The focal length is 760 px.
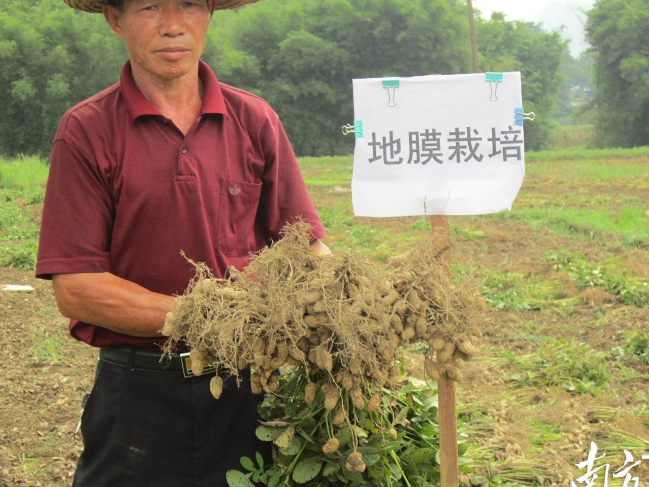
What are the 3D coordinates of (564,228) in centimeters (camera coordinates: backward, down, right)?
(-971, -19, 308)

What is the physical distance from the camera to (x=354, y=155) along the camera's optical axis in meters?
1.96

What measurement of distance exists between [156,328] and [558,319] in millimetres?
4486

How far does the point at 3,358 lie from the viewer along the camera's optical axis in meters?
4.89

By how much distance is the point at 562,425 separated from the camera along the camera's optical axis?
3.62m

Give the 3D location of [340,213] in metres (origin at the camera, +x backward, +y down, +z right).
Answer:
(-11.81, -0.47, 0.24)

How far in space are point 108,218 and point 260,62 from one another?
38.0m

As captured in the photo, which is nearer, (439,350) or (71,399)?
(439,350)

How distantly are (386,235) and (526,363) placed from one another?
5.11m

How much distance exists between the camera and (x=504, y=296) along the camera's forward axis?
6.19 meters

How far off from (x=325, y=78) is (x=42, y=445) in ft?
118

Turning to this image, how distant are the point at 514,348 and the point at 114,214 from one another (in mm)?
3755

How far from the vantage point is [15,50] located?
3101 centimetres

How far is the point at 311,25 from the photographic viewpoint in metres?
39.5

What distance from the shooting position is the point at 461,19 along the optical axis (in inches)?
1504

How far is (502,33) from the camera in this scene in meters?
47.1

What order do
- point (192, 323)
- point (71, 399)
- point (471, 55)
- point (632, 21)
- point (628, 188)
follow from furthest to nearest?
point (471, 55) > point (632, 21) > point (628, 188) > point (71, 399) > point (192, 323)

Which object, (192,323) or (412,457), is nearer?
(192,323)

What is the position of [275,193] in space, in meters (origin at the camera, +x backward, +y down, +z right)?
(-1.94, -0.13, -0.13)

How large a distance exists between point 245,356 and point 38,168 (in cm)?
1841

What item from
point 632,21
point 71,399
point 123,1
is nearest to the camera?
point 123,1

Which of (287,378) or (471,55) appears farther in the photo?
(471,55)

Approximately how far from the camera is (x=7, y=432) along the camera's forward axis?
3.78m
